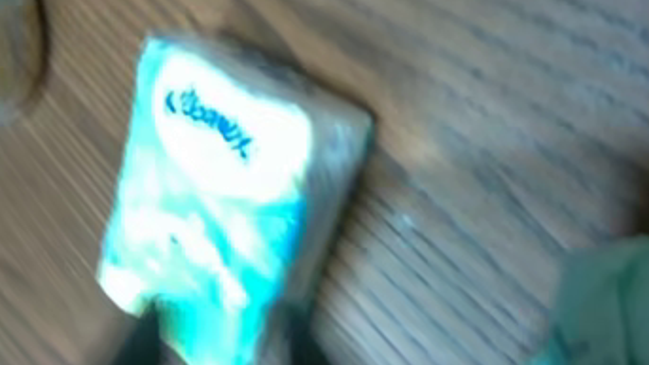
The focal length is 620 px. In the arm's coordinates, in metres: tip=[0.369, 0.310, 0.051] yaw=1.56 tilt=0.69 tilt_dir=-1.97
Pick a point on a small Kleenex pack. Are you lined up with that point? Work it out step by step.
Small Kleenex pack: pixel (248, 142)
Spot straight below the gripper: (396, 216)
Gap right in the picture ≈ -0.022 m
Gap up in the picture ≈ 0.019 m
Picture right, in the arm's axes = (cos(yaw), sin(yaw)) = (cos(1.56), sin(1.56)) = (0.011, 1.000)
Picture up, in the arm's axes = (-sin(yaw), cos(yaw)) = (-1.000, 0.011)
Move = gap right × picture right + gap up × picture up = -0.022 × (0.011, 1.000) + 0.019 × (-1.000, 0.011) = (-0.019, -0.022) m
New position = tip + move = (0.369, 0.310) + (-0.019, -0.022) = (0.350, 0.288) m
Length of the move = √((-0.019)² + (-0.022)²) = 0.029 m
Lined up (within 0.02 m)? 0.029 ≥ 0.02, so no
